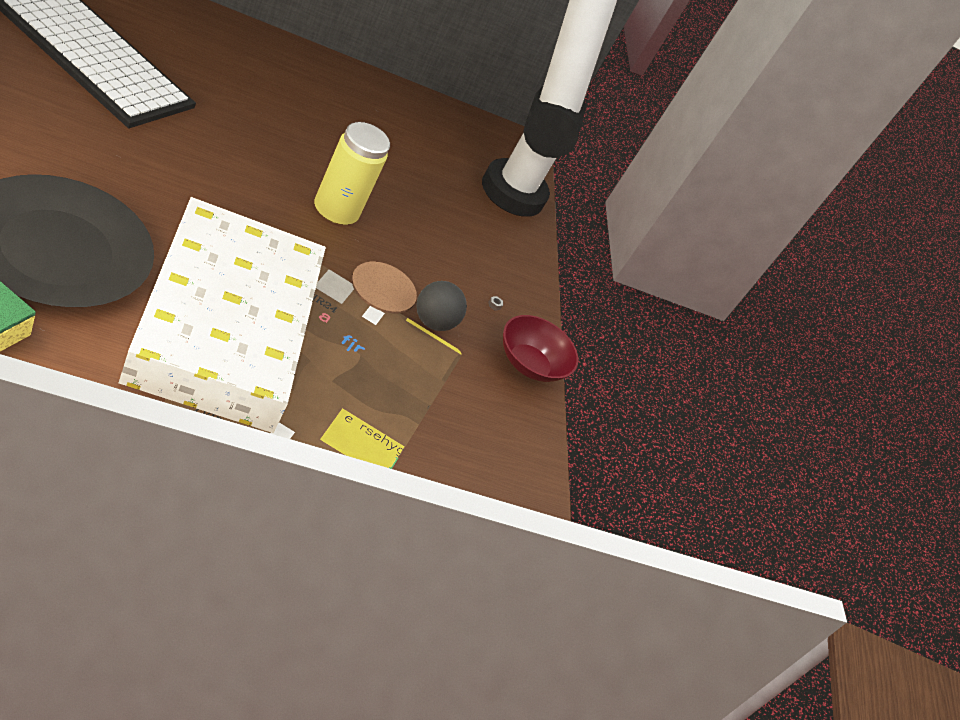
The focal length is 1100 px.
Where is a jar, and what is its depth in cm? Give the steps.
Location: (352, 173)
Edges: (331, 221), (372, 126)
Size in pixels = √((372 − 331)² + (221 − 126)²) = 103 px
Real size ≈ 15.5 cm
Depth = focal length × real size ÷ size in pixels = 1100 × 15.5 ÷ 103 = 165.5 cm
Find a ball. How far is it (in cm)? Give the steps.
Location: (441, 305)
Edges: (416, 306), (466, 306)
Size in pixels = 466 − 416 = 50 px
Real size ≈ 7.0 cm
Depth = focal length × real size ÷ size in pixels = 1100 × 7.0 ÷ 50 = 154.0 cm
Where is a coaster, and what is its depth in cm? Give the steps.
Location: (384, 287)
Edges: (353, 272), (414, 302)
Size in pixels = √((414 − 353)² + (302 − 272)²) = 68 px
Real size ≈ 9.8 cm
Depth = focal length × real size ÷ size in pixels = 1100 × 9.8 ÷ 68 = 158.5 cm
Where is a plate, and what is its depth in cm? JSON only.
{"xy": [69, 242], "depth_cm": 139.8}
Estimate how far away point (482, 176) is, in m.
1.902
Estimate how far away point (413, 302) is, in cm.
160.0
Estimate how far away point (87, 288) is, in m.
1.355
